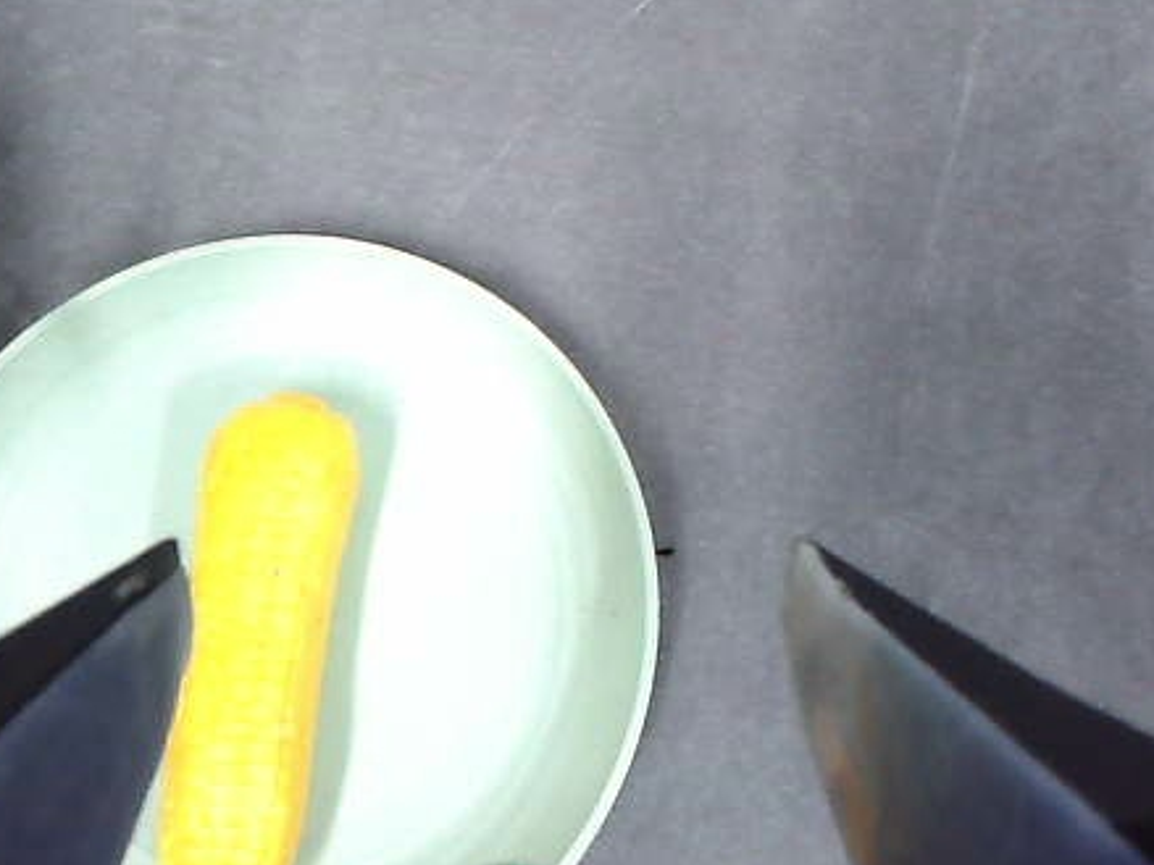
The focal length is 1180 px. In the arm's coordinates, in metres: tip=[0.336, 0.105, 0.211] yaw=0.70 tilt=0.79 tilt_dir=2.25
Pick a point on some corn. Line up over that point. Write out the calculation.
Corn: at (258, 658)
Spot straight below the gripper: (469, 741)
Offset right in the picture ≈ -0.051 m
Offset up in the picture ≈ 0.014 m
Picture right, in the arm's axes = (cos(yaw), sin(yaw)) = (cos(0.70), sin(0.70)) = (0.765, 0.644)
Picture up, in the arm's axes = (-sin(yaw), cos(yaw)) = (-0.644, 0.765)
Move = offset right · picture right + offset up · picture up = -0.051 · (0.765, 0.644) + 0.014 · (-0.644, 0.765) = (-0.048, -0.022) m
New position = tip + move = (0.336, 0.105) + (-0.048, -0.022) = (0.288, 0.083) m
Distance to move = √((-0.048)² + (-0.022)²) = 0.053 m
Already lined up (within 0.02 m)? 0.053 ≥ 0.02, so no
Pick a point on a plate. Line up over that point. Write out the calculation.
Plate: at (492, 479)
Spot straight below the gripper: (469, 741)
Offset right in the picture ≈ 0.005 m
Offset up in the picture ≈ 0.069 m
Picture right, in the arm's axes = (cos(yaw), sin(yaw)) = (cos(0.70), sin(0.70)) = (0.765, 0.644)
Picture up, in the arm's axes = (-sin(yaw), cos(yaw)) = (-0.644, 0.765)
Move = offset right · picture right + offset up · picture up = 0.005 · (0.765, 0.644) + 0.069 · (-0.644, 0.765) = (-0.041, 0.056) m
New position = tip + move = (0.336, 0.105) + (-0.041, 0.056) = (0.295, 0.161) m
Distance to move = √((-0.041)² + 0.056²) = 0.069 m
Already lined up (within 0.02 m)? 0.069 ≥ 0.02, so no
